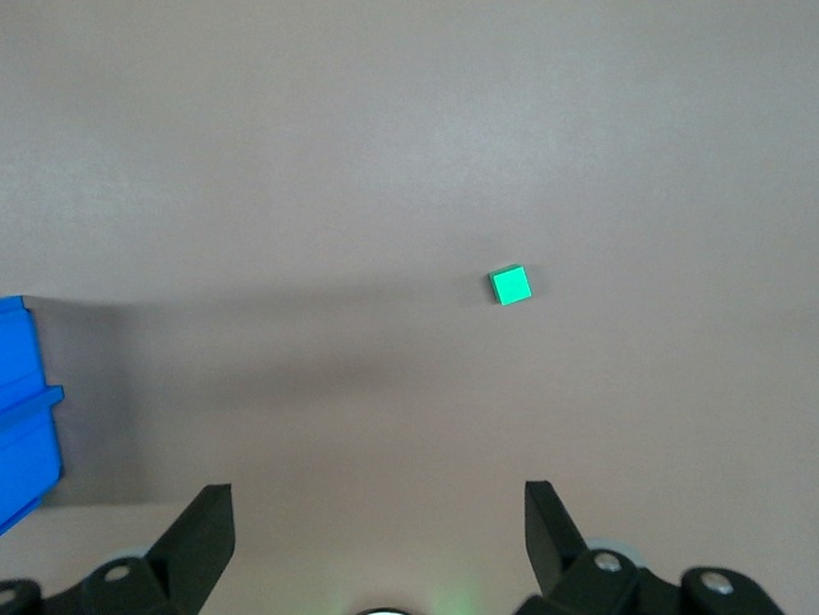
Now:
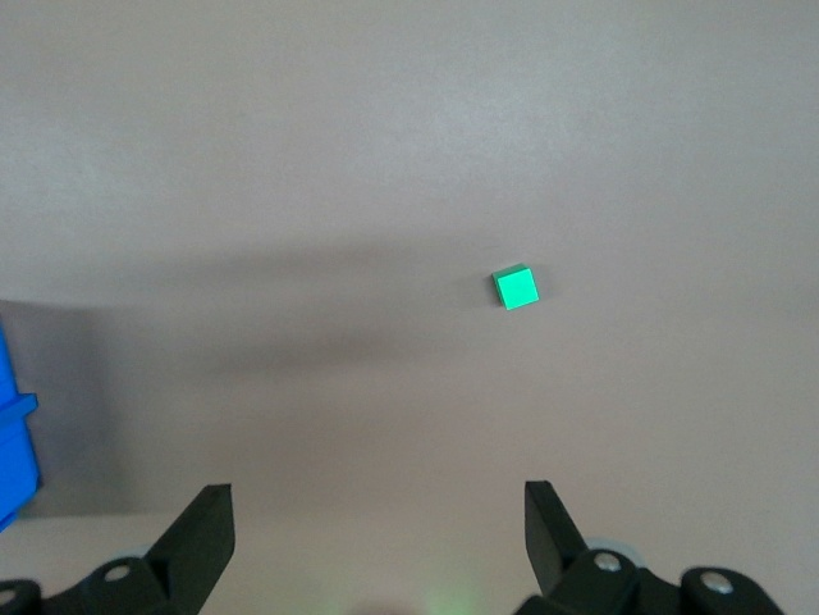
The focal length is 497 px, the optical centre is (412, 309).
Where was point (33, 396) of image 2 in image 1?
[60, 388]
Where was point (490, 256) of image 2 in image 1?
[487, 257]
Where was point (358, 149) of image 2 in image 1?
[366, 159]
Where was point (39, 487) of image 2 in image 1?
[60, 476]
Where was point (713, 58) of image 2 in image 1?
[684, 79]
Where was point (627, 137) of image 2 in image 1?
[610, 149]
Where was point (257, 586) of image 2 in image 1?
[265, 576]
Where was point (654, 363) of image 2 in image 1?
[641, 357]
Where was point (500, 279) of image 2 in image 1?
[496, 277]
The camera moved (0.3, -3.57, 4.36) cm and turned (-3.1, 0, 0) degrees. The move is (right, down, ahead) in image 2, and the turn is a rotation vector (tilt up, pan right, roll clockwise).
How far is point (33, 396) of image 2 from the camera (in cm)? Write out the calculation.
Same point in image 1: (60, 388)
Lens distortion: small
Without the rotation = (60, 388) rotated by (3.1, 0, 0) degrees = (62, 361)
Parallax in y = 361 - 396 = -35 px
Pixels from centre = 361 - 309 = 52 px
Depth = (focal length * move down - pixels from centre * move ahead) / parallax = (497 * (-3.57) - 52 * 4.36) / (-35) = (-1774.29 - 226.72) / (-35) = -2001.01 / (-35) = 57.2 cm
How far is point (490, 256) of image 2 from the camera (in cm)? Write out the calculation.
Same point in image 1: (487, 257)
Lens distortion: small
Without the rotation = (487, 257) rotated by (3.1, 0, 0) degrees = (488, 230)
Parallax in y = 230 - 256 = -26 px
Pixels from centre = 230 - 309 = -79 px
Depth = (focal length * move down - pixels from centre * move ahead) / parallax = (497 * (-3.57) - (-79) * 4.36) / (-26) = (-1774.29 - (-344.44)) / (-26) = -1429.85 / (-26) = 55.0 cm
